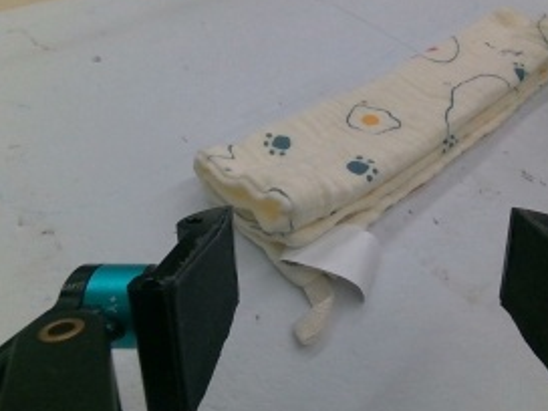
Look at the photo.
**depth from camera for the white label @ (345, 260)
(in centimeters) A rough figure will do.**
19

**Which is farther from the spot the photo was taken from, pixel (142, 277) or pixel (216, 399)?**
pixel (216, 399)

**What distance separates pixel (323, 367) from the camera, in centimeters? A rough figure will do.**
17

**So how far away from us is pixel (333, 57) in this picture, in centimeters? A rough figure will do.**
33

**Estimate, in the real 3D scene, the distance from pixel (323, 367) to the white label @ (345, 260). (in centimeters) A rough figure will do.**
5

